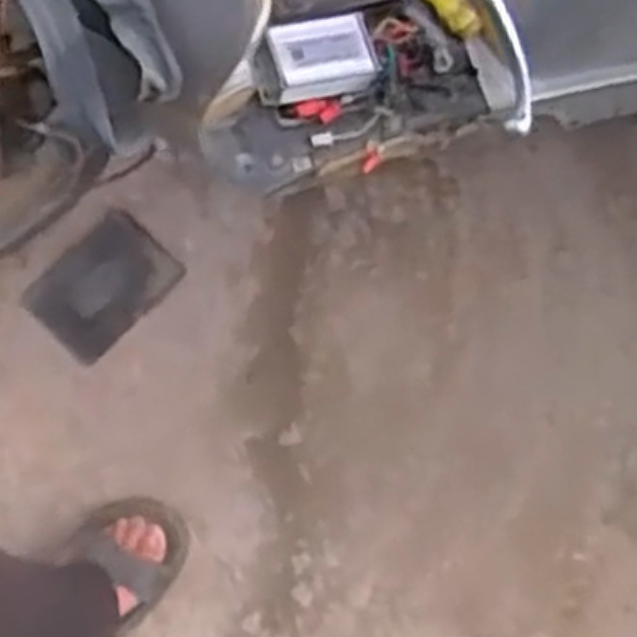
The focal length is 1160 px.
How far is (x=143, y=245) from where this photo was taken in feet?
4.73

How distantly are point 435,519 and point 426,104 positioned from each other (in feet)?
1.72

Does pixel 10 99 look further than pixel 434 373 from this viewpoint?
No

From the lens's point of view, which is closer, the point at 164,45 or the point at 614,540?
the point at 164,45

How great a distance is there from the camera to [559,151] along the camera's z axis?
153.7 centimetres

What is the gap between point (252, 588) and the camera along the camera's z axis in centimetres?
138.5

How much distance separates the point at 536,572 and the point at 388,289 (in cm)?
37.5

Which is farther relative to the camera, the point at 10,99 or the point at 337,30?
the point at 337,30

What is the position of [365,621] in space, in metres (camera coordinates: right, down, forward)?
(0.051, 0.350, 1.403)

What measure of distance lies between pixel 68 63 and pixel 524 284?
0.86 m

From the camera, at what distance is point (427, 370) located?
56.98 inches

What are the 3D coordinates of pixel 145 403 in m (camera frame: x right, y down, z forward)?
(-0.211, 0.102, 1.409)

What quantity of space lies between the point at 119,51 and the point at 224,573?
2.647 ft

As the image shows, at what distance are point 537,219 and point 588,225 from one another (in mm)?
65

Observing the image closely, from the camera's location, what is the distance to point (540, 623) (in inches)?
56.54

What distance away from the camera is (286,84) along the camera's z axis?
3.723ft

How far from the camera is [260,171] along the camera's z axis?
114.2 cm

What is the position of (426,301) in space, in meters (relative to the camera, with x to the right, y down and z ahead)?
(0.132, -0.024, 1.473)

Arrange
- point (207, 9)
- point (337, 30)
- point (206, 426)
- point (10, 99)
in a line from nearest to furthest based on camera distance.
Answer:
1. point (207, 9)
2. point (10, 99)
3. point (337, 30)
4. point (206, 426)

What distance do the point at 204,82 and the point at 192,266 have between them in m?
0.71

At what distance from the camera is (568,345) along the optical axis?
1.45m

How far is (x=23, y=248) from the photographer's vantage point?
1.41 meters

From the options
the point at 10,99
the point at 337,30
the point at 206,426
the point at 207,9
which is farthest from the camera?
the point at 206,426
